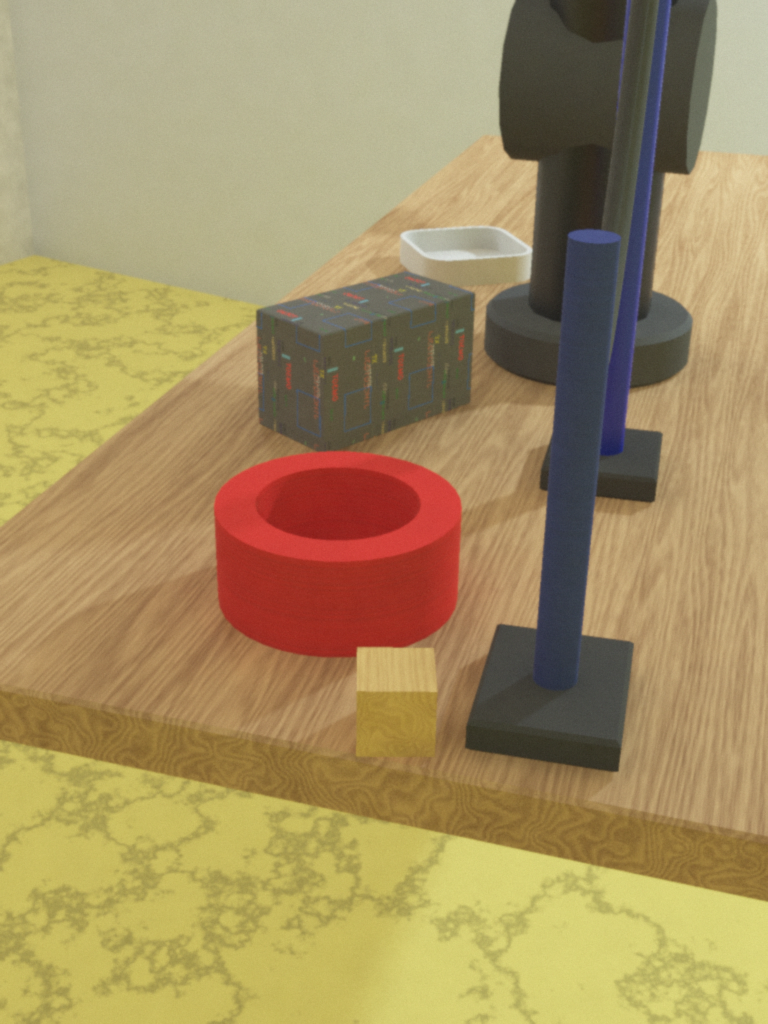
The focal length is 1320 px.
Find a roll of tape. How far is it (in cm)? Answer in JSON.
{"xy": [337, 577], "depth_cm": 55.9}
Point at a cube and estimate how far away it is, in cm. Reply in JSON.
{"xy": [396, 702], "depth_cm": 50.3}
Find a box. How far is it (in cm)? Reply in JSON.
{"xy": [364, 359], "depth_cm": 76.4}
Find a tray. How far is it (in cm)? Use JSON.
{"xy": [466, 247], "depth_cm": 115.7}
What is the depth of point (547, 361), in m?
0.86
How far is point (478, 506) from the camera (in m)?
0.71
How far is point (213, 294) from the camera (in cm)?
402.0
